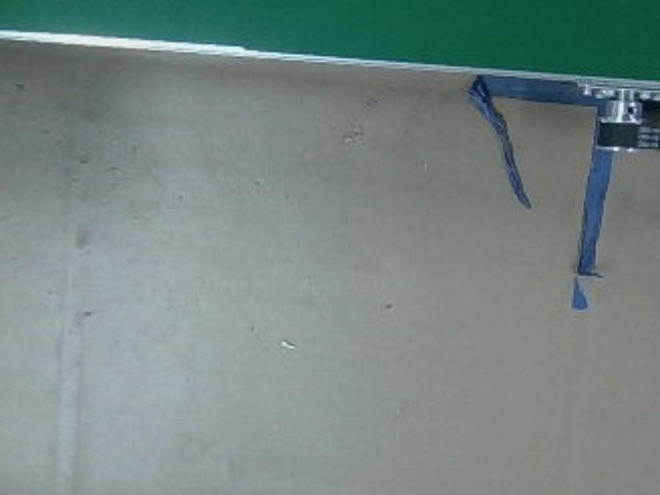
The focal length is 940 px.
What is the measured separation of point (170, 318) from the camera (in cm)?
47.3

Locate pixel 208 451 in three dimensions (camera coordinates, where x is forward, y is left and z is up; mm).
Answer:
(478, 60, -102)

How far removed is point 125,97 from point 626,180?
0.793ft

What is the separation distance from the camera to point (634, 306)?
43.7 cm

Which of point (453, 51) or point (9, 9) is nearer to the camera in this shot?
point (453, 51)

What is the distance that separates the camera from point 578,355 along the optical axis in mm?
444

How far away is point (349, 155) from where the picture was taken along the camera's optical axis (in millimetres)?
450

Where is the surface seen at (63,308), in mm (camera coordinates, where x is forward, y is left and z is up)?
(480, 130, -30)

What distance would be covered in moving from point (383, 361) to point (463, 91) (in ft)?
0.45

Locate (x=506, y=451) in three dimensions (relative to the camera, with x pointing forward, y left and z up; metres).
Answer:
(0.455, -0.087, -0.101)

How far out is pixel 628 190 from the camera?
0.43 meters

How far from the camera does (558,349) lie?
1.460 feet

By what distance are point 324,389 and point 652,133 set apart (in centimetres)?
20.0

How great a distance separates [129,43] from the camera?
385mm

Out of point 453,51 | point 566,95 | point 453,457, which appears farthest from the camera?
point 453,457

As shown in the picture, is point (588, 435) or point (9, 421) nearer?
point (588, 435)

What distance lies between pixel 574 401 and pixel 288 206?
16.8 cm

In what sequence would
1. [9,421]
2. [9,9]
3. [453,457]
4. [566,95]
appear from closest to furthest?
1. [9,9]
2. [566,95]
3. [453,457]
4. [9,421]

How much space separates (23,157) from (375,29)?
19.9 centimetres

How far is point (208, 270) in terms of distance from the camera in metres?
0.47

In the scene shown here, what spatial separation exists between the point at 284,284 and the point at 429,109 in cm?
11.0

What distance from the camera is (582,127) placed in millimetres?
431

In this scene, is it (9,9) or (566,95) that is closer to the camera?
(9,9)
